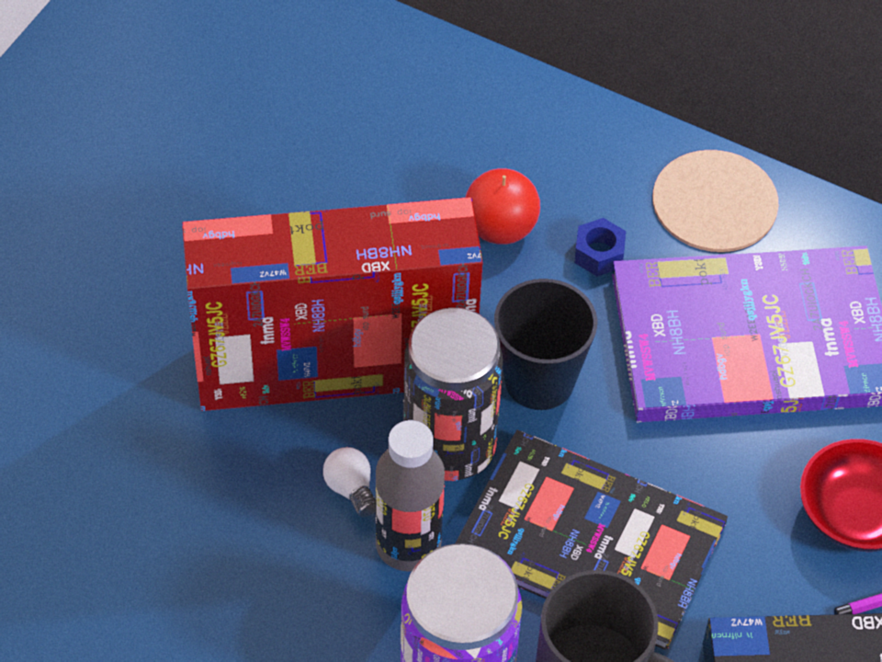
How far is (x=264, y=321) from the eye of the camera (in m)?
1.68

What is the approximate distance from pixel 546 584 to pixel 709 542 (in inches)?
4.97

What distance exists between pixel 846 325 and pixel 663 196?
0.19 metres

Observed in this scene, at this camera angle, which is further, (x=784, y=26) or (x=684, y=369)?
(x=784, y=26)

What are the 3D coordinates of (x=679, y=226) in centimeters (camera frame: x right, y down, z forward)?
(19.3, -8.4, 187.8)

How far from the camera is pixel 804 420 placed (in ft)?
5.83

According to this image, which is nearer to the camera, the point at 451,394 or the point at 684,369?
the point at 451,394

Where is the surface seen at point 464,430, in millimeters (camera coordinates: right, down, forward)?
(17, 72, 1678)

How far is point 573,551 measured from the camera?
169.5cm

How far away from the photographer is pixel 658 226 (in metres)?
1.88

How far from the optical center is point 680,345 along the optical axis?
1.79 meters

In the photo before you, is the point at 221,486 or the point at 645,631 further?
the point at 221,486

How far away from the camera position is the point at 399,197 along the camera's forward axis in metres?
1.89

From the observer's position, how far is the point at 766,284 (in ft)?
6.00

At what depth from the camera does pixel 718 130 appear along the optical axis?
2267 millimetres

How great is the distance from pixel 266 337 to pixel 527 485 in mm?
223

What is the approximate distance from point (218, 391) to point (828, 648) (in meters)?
0.49
